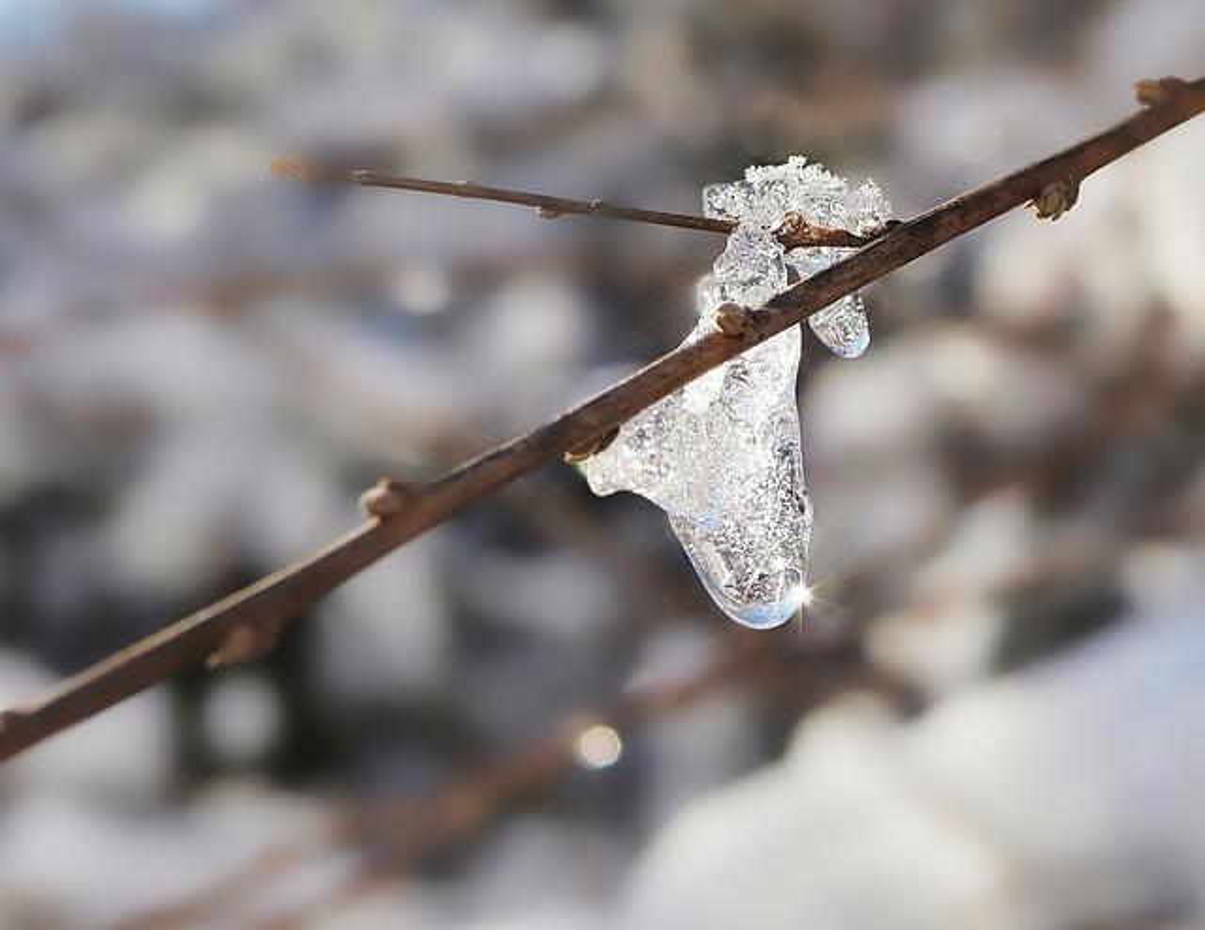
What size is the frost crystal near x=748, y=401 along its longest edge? About 36 millimeters.
